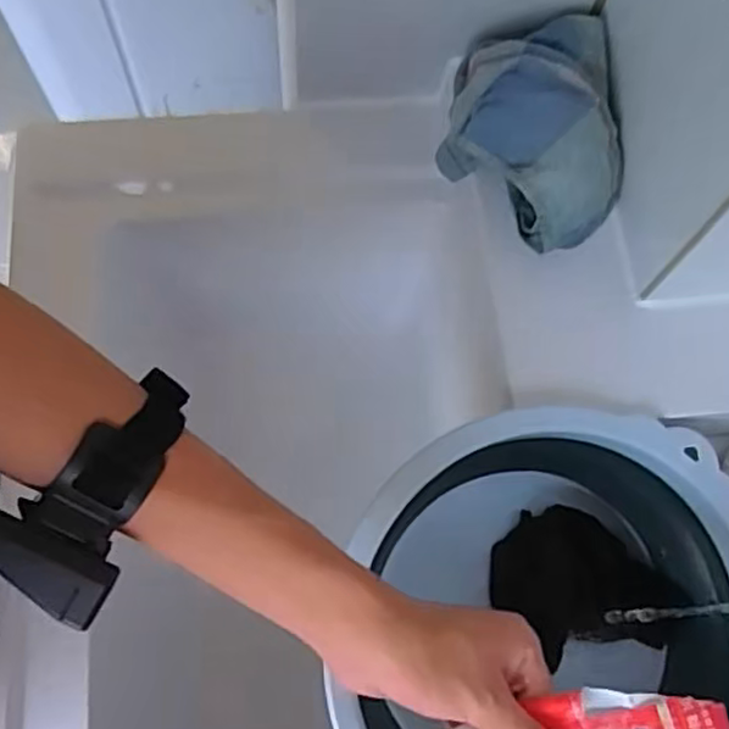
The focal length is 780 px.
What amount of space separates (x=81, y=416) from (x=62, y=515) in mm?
46

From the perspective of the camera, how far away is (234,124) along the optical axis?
0.626m

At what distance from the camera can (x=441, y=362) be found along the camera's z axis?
804 millimetres

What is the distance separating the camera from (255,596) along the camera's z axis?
364 millimetres

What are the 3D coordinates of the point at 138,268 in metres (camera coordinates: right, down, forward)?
(-0.202, -0.085, 0.701)

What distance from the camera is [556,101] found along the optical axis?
51.2 centimetres

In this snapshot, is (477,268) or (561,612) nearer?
(561,612)

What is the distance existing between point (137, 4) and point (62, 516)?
76.2 centimetres

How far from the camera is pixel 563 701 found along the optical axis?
0.383 m

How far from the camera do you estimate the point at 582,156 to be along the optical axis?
1.698 feet

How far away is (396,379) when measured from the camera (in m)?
0.821

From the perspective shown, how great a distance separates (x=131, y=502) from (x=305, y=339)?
18.01 inches

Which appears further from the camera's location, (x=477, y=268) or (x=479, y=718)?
(x=477, y=268)

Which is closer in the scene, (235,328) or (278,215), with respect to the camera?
(278,215)

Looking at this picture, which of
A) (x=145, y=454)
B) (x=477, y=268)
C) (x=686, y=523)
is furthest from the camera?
(x=477, y=268)

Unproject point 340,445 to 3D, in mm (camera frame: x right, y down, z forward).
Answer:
(-26, 90, 870)

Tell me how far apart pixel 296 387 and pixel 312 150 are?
11.02 inches

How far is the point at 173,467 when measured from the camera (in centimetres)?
34.3

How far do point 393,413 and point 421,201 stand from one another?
0.281m

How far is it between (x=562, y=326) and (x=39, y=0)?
69.4cm

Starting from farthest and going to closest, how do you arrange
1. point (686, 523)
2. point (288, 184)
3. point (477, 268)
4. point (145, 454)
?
point (477, 268) > point (288, 184) > point (686, 523) > point (145, 454)

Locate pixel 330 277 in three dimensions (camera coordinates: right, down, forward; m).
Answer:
(-0.031, -0.080, 0.720)

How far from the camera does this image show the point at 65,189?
24.42 inches
